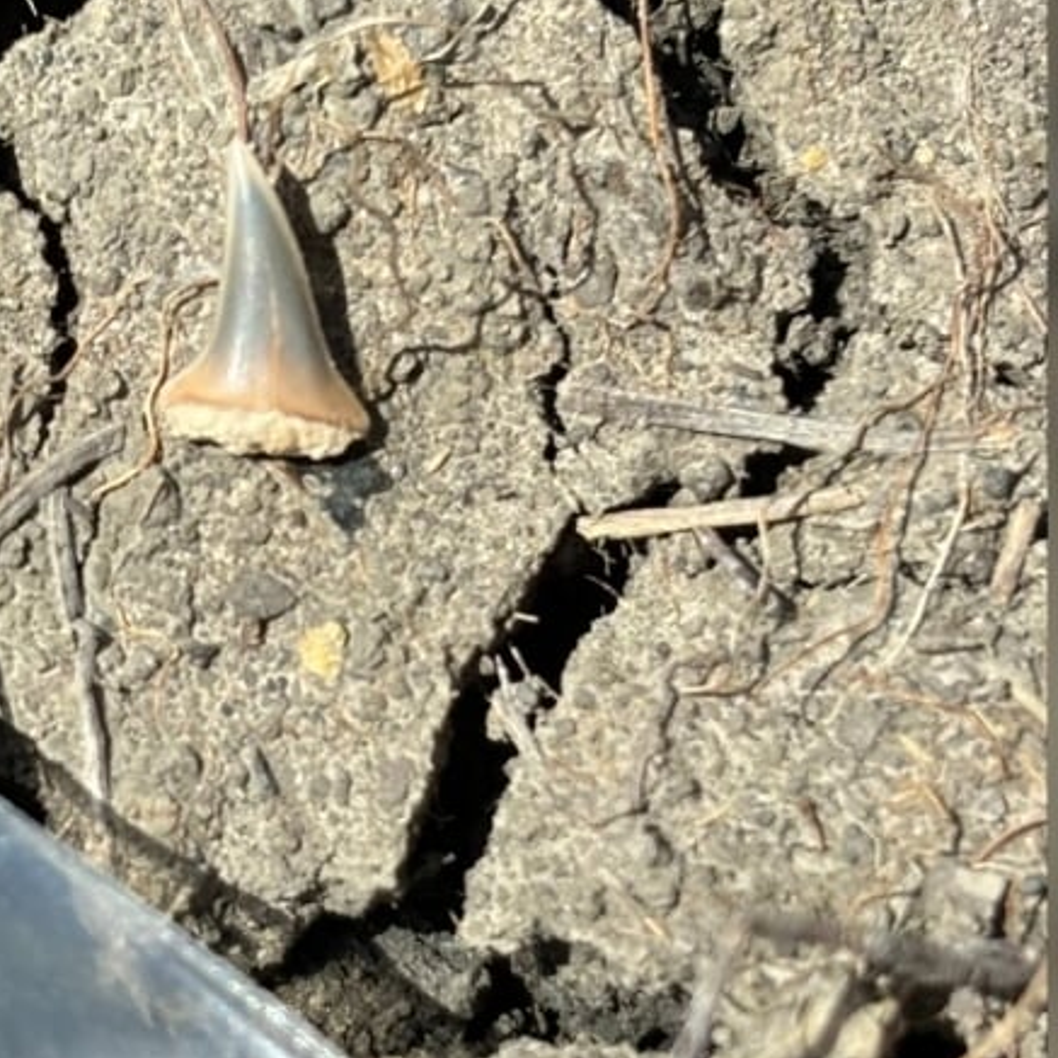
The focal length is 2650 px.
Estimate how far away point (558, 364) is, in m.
0.121
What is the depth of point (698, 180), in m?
0.121
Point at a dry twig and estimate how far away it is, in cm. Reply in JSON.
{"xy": [780, 424], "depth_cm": 12.1}
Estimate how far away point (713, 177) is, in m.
0.122
